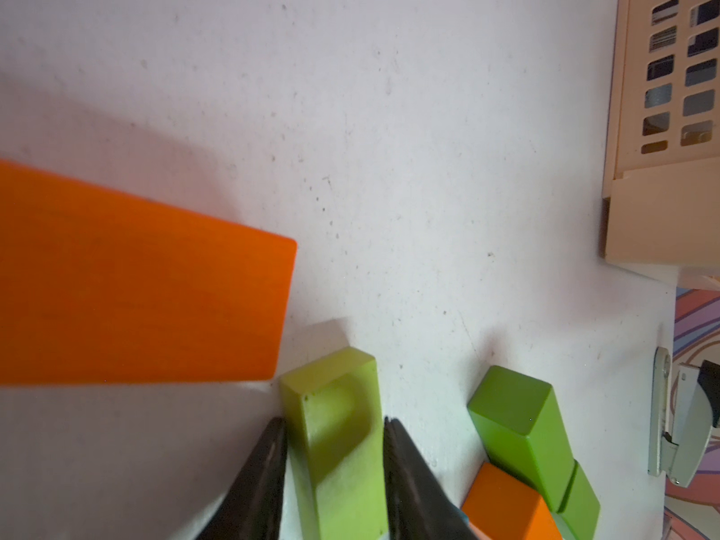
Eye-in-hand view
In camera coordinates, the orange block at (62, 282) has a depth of 4.5 cm.
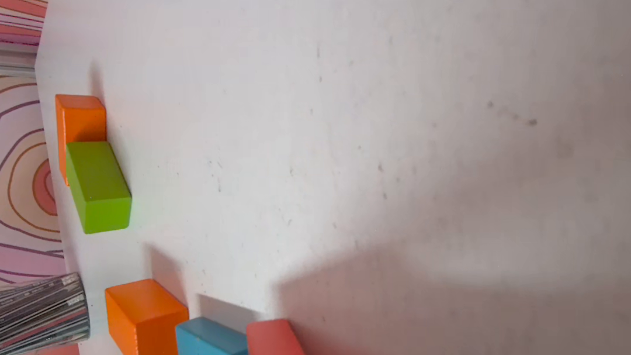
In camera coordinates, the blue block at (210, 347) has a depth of 16.3 cm.
